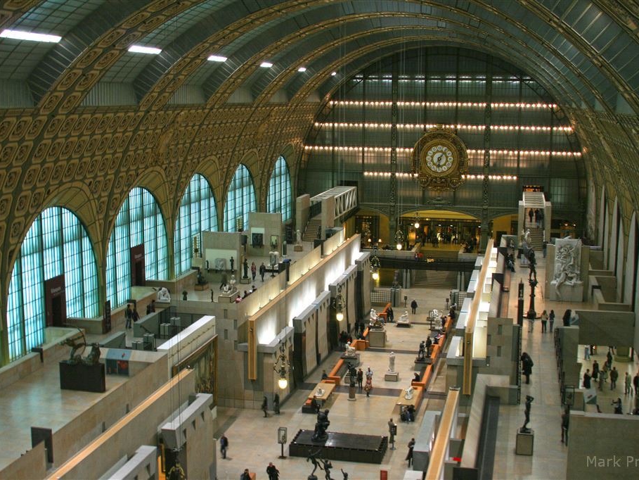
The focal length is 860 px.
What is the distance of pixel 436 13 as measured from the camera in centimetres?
3975

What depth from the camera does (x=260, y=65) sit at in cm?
4486

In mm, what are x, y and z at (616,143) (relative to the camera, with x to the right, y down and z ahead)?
(10506, -3390, 30154)

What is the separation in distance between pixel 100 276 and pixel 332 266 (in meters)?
16.3

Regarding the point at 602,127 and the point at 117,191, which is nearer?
the point at 602,127

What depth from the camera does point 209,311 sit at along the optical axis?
3631cm

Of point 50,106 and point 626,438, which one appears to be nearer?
point 626,438

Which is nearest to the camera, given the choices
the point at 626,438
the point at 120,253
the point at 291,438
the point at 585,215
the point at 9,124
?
the point at 626,438

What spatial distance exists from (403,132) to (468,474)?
155 ft

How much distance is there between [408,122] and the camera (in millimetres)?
66458

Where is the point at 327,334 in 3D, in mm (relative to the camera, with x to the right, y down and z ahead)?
(466, 5217, 47185)

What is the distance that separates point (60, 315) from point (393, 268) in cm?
3051

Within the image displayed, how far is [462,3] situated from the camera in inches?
1180

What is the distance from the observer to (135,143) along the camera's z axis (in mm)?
39146

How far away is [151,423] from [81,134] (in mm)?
12780

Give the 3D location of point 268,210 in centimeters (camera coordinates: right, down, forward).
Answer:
(-384, -224, 6402)

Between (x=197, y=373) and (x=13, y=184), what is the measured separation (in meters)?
10.1

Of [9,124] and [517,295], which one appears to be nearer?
[9,124]

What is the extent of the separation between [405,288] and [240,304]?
29.0 metres

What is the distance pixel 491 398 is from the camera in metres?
28.0

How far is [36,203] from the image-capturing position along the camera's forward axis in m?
32.7

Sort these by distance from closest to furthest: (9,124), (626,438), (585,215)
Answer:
(626,438) < (9,124) < (585,215)

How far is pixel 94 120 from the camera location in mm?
33680
